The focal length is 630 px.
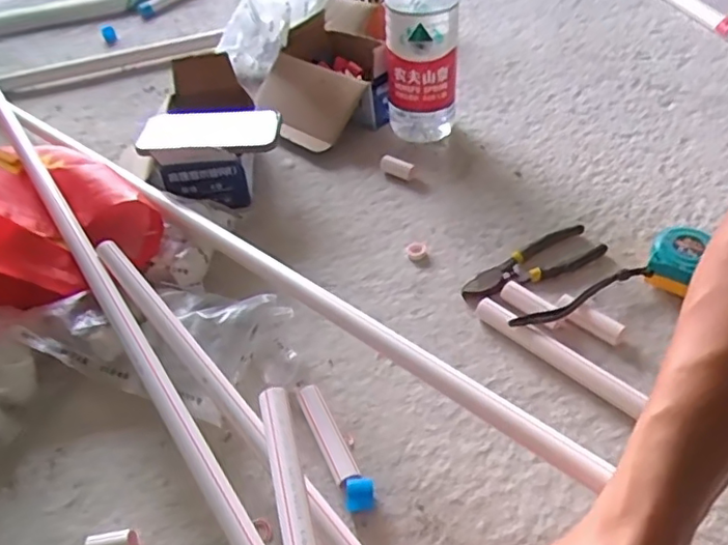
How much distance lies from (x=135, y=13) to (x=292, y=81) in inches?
21.13

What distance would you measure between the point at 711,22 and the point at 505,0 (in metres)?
0.345

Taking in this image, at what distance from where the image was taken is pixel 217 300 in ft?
2.042

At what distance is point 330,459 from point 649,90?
2.280 ft

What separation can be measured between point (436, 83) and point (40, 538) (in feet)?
2.038

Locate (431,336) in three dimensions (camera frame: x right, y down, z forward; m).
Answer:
(0.064, 0.060, 0.594)

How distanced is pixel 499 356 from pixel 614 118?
1.448ft

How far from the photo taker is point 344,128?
2.696 feet

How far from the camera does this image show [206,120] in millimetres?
769

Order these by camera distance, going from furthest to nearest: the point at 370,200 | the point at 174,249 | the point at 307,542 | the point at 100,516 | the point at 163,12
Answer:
the point at 163,12 > the point at 370,200 > the point at 174,249 > the point at 100,516 > the point at 307,542

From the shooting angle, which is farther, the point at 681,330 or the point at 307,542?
the point at 307,542

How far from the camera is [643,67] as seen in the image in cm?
92.2

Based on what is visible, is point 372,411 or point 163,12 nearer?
point 372,411

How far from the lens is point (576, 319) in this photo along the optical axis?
574 mm

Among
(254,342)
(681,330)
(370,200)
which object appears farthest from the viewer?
(370,200)

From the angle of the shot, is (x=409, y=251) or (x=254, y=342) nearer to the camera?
(x=254, y=342)

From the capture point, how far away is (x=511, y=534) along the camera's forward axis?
0.457 m

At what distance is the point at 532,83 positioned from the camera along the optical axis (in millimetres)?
920

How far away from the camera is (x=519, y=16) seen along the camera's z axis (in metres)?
1.085

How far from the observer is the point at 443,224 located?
70.4 centimetres

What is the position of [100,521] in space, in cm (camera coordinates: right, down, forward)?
(-20.8, 19.6, 49.3)

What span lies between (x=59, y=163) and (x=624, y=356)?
25.63 inches

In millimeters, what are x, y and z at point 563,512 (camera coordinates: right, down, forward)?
(148, 178, 463)
